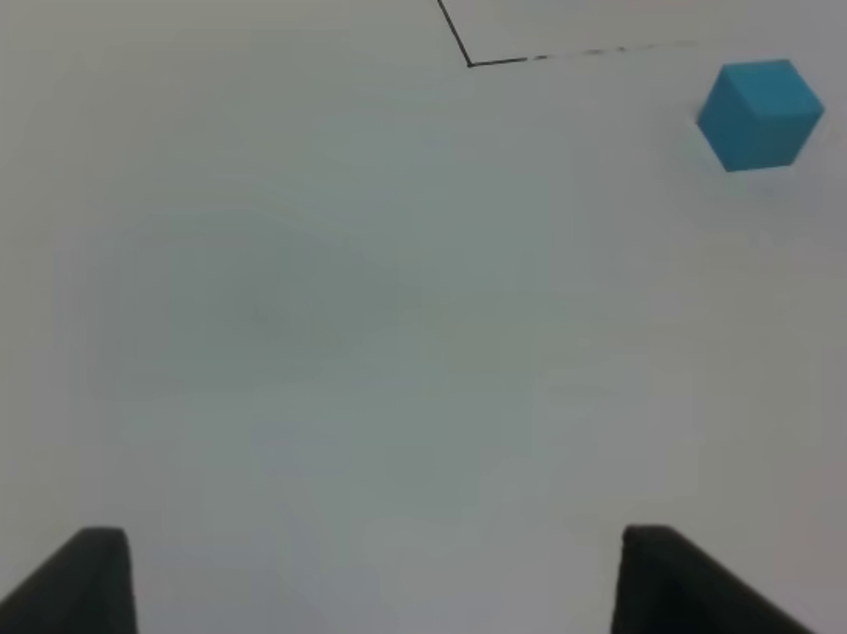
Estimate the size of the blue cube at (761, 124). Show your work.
Physical size ≈ 5.6 cm
Opposite edges: (756, 62), (765, 167)
Size in pixels = √((765 - 756)² + (167 - 62)²) = 105 px
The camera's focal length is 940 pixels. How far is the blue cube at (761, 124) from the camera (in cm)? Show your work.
Depth = focal length · physical size / size in pixels = 940 · 5.6 / 105 = 50.1 cm
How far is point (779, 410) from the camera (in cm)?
42.7
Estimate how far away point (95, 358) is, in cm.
41.4
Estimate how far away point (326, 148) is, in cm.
50.3
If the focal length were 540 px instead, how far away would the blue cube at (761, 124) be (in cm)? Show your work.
Depth = focal length · physical size / size in pixels = 540 · 5.6 / 105 = 28.8 cm
